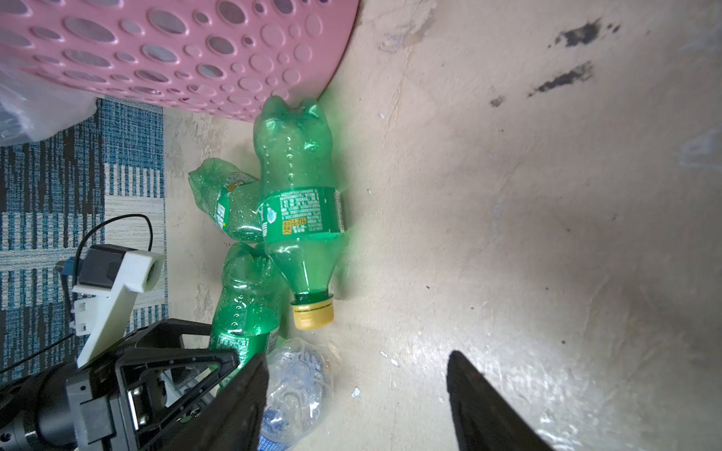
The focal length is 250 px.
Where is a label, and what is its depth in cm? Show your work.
Position in the image: (297, 212)
Edge pixels: (261, 218), (341, 208)
Span in pixels = sqrt((341 - 261)^2 + (218 - 208)^2) = 81 px
Actual span ≈ 5.8 cm
Depth = focal length * actual span / span in pixels = 250 * 5.8 / 81 = 17.9 cm
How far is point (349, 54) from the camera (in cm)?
21.0
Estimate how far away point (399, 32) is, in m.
0.179
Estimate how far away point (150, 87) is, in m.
0.164
